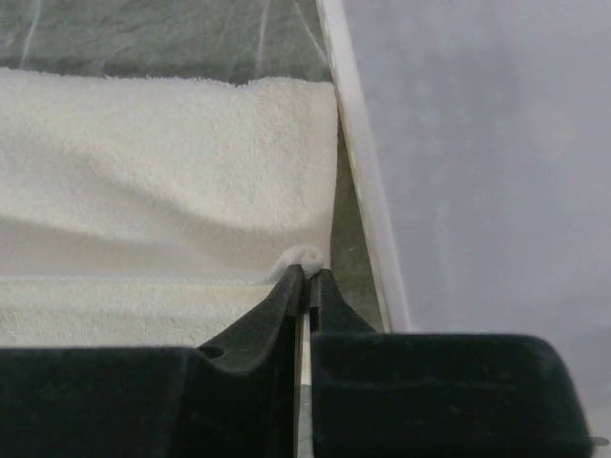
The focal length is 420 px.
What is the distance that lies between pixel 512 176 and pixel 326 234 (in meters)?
0.10

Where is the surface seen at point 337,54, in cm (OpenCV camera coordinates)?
(1.6, -8.5, 20.1)

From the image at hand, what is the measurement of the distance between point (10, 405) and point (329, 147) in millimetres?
171

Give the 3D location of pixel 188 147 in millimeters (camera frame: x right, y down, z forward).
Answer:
(-54, -38, 194)

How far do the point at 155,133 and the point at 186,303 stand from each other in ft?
0.26

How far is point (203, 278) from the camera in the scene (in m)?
0.19

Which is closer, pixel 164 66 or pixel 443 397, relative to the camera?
pixel 443 397

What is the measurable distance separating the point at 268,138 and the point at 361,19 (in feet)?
0.26

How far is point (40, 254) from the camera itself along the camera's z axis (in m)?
0.19

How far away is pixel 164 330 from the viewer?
192mm

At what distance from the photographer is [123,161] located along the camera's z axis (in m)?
0.19

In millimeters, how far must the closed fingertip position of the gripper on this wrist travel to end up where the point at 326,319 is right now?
55

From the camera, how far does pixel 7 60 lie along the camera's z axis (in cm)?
20.8

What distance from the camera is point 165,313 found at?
193 mm

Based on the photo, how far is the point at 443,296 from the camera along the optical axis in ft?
0.63

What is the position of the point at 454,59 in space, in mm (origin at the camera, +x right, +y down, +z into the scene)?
(74, -84, 201)

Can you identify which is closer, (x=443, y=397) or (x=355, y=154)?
(x=443, y=397)

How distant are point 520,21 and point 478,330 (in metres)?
0.15

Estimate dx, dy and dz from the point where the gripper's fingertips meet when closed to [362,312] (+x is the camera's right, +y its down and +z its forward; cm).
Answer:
(2.4, 2.1, 4.4)

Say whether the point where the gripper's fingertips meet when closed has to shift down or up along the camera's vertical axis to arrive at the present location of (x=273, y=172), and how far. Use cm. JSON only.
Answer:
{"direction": "up", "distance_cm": 4.4}

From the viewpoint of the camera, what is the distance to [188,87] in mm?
198

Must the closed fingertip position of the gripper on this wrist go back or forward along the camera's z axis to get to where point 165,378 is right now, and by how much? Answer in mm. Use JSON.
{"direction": "back", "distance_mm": 116}

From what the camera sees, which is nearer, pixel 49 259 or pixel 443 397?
pixel 443 397

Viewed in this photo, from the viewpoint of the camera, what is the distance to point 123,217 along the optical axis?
0.19 m

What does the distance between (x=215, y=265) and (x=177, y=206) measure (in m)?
0.03
